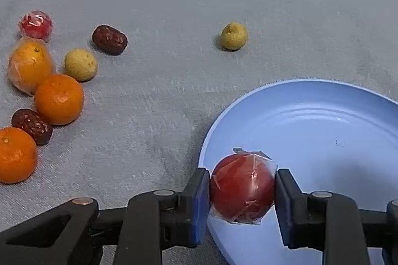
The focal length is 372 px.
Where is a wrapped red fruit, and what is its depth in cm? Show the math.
Pixel: (242, 188)
Edge pixels: (240, 224), (245, 151)
Apparent span = √((245 - 240)² + (224 - 151)²) = 73 px
Real span ≈ 2.9 cm
Distance = focal length · real span / apparent span = 372 · 2.9 / 73 = 14.8 cm
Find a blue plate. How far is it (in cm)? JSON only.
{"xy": [355, 114], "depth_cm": 29.4}
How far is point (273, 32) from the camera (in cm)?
39.0
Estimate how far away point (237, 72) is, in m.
0.328
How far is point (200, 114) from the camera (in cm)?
28.1
